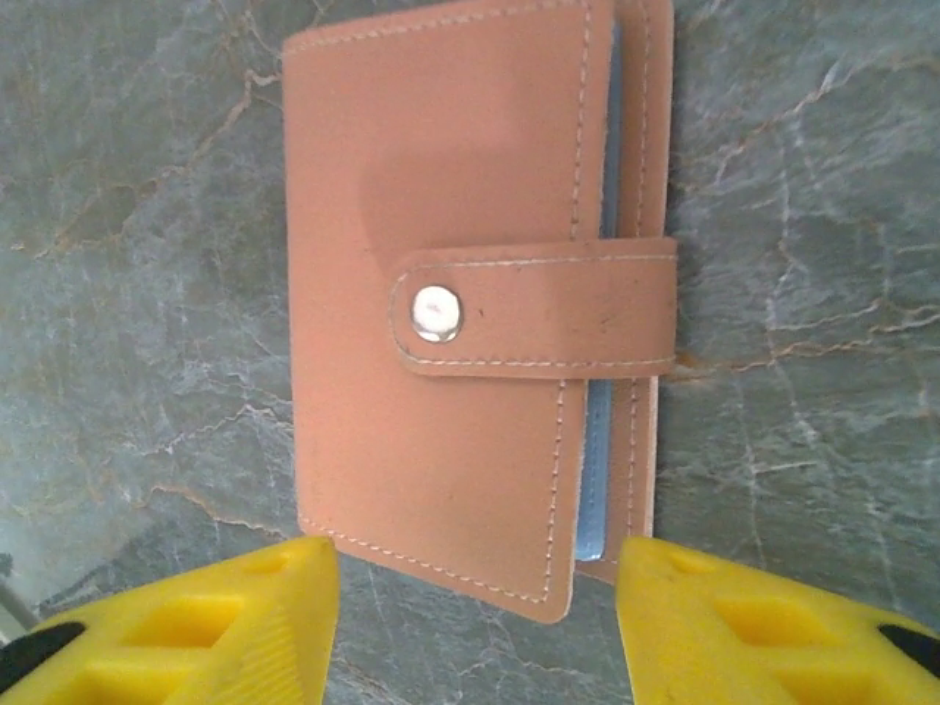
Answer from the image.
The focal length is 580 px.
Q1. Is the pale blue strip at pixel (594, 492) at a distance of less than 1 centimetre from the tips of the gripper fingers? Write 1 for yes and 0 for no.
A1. 0

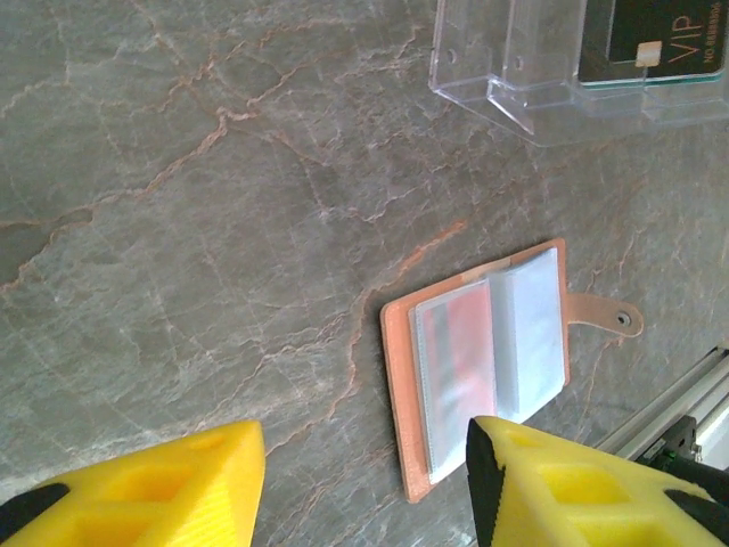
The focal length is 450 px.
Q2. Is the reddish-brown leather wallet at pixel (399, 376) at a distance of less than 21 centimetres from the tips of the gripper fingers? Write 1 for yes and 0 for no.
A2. 1

